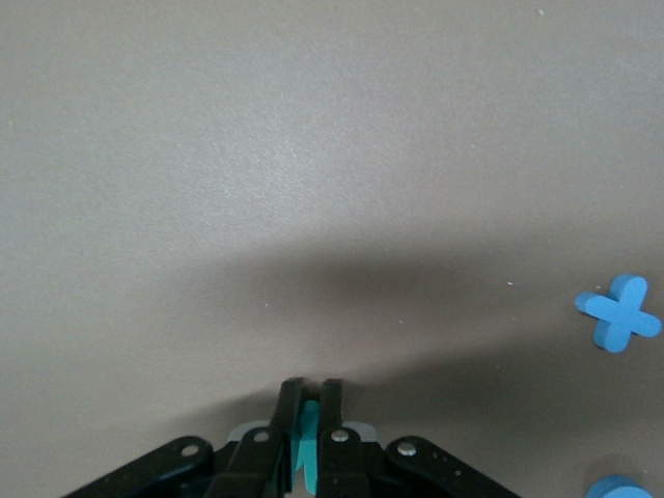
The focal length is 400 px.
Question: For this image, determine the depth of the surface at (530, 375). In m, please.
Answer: Maybe 0.162 m.

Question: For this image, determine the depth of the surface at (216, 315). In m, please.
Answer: Maybe 0.159 m.

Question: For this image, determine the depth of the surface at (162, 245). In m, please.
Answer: Maybe 0.156 m.

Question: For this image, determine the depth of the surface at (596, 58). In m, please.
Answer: Maybe 0.150 m.

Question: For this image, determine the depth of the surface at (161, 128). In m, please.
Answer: Maybe 0.152 m.

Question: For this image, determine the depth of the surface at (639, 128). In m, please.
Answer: Maybe 0.153 m.

